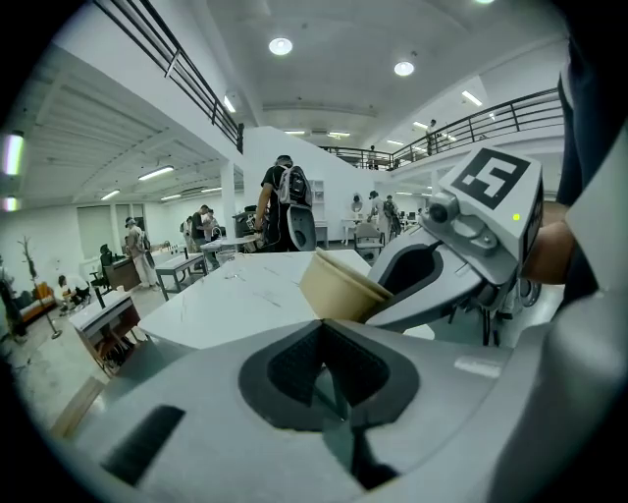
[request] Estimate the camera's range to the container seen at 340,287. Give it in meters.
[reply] It's roughly 0.125 m from the lens.
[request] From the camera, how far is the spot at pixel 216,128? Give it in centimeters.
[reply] 215.4 cm, roughly.
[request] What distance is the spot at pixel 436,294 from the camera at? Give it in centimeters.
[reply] About 9.0 cm.
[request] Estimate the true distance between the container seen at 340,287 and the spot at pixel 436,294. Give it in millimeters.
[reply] The distance is about 77 mm.
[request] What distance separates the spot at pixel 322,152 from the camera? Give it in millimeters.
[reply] Somewhere near 4070 mm.
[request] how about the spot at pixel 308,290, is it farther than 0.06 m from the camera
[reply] Yep
